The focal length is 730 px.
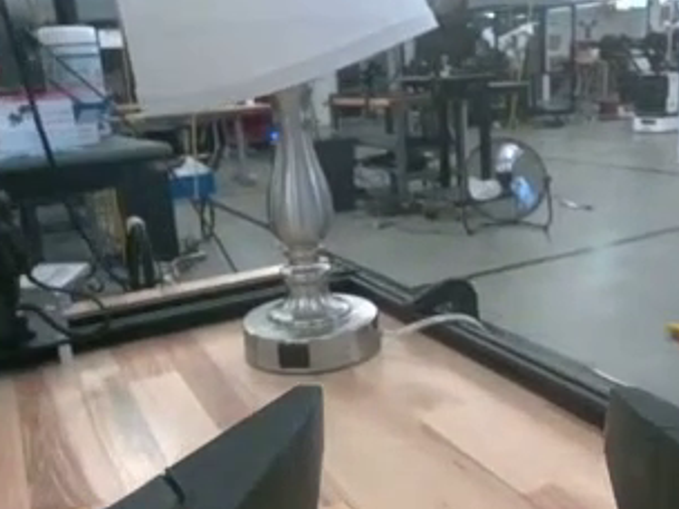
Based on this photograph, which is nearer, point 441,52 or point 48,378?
point 48,378

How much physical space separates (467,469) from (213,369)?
11.17 inches

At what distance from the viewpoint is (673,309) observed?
3059 mm

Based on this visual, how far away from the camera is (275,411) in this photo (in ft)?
0.309

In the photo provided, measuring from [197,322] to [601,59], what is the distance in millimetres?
5074

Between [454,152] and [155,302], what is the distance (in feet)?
13.638

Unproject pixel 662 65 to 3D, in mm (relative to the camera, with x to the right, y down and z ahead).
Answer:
(2355, -1376, 5153)

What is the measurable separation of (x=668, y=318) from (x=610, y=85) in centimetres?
275.5

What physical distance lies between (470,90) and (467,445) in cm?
441.8

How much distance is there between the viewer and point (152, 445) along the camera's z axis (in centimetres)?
53.1

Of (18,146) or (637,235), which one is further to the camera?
(637,235)

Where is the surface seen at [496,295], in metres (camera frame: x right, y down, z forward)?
(0.754, 0.198, 3.403)

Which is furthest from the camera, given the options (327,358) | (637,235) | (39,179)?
(637,235)

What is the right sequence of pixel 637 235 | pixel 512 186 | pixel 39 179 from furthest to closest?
pixel 512 186
pixel 637 235
pixel 39 179

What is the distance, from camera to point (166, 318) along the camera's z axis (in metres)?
0.772

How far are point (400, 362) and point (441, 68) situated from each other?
4273 mm

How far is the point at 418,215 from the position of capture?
4.986 metres

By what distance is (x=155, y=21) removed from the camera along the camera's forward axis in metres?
0.540

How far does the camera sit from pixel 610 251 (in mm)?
3967

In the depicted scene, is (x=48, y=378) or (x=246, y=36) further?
(x=48, y=378)

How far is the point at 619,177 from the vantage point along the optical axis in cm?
514.6

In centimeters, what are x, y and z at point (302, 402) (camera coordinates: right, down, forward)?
(-0.5, 2.0, 9.8)

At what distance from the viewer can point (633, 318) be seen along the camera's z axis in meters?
3.017
